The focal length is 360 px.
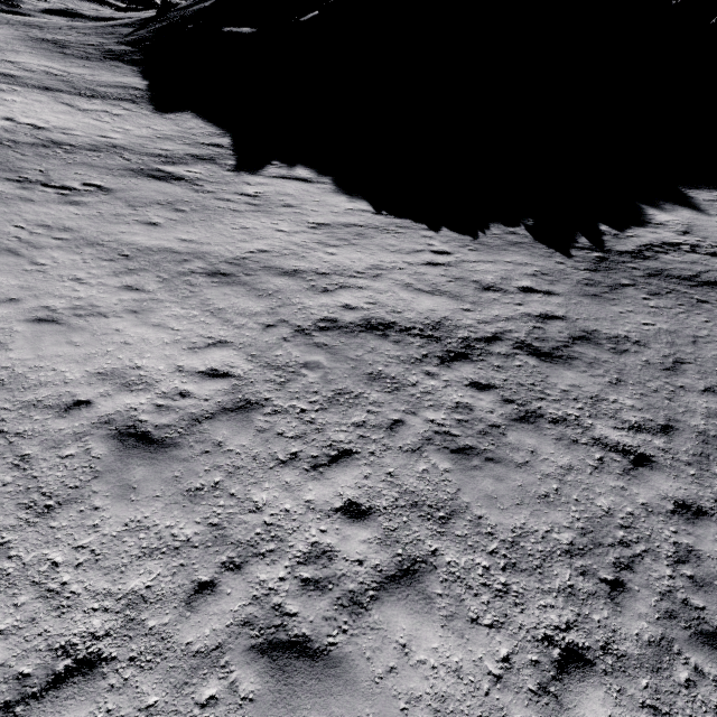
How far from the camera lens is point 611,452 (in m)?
7.07

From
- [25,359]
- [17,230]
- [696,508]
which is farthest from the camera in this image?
[17,230]

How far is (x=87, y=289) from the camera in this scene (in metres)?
9.09

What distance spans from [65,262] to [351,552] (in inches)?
420

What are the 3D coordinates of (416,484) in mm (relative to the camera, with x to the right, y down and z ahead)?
(1004, 2193, 6238)

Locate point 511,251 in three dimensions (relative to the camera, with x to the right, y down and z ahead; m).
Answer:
(5.81, -4.07, 13.62)

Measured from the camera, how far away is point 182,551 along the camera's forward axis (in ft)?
16.3

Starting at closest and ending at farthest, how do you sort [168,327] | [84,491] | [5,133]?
[84,491] → [168,327] → [5,133]

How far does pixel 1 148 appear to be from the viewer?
15500 millimetres

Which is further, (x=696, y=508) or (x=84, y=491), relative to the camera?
(x=696, y=508)

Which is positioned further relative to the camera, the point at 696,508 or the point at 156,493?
the point at 696,508

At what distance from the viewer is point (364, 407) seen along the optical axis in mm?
7434

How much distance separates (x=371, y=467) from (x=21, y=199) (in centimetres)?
1503

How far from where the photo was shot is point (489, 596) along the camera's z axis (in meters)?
5.05

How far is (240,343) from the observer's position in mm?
8484

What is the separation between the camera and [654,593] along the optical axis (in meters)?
5.27

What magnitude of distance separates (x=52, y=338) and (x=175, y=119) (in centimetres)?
2490

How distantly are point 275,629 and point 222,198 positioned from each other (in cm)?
1550

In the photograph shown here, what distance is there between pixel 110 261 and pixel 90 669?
979cm

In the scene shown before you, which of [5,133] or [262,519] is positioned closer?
[262,519]

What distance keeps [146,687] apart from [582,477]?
7100 millimetres

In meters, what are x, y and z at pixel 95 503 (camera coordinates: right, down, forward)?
(-3.84, 2.12, 5.25)

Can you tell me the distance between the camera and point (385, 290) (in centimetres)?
1095
